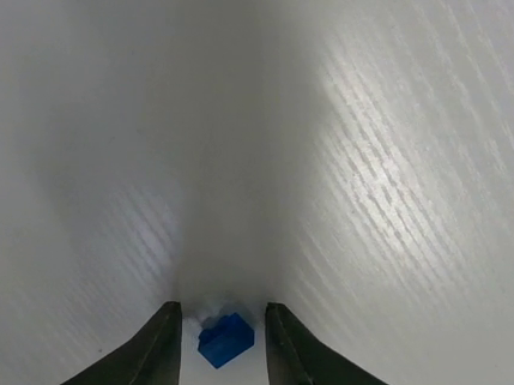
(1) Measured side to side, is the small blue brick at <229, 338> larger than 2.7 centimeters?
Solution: no
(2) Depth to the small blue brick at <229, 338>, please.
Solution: 14.5 centimeters
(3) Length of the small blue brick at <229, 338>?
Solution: 1.7 centimeters
